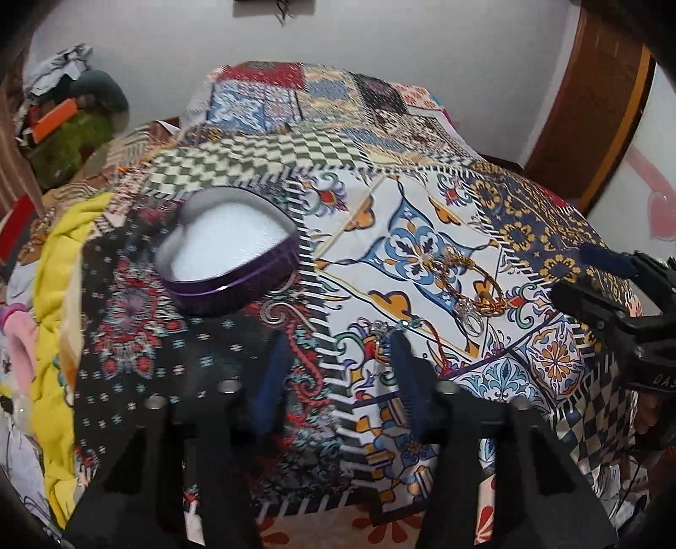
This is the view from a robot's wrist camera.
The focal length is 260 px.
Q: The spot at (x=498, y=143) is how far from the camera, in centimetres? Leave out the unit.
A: 163
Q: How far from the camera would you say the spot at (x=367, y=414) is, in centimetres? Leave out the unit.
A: 12
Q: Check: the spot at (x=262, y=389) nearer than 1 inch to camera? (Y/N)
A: N
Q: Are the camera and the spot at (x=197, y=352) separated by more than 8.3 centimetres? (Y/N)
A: Y
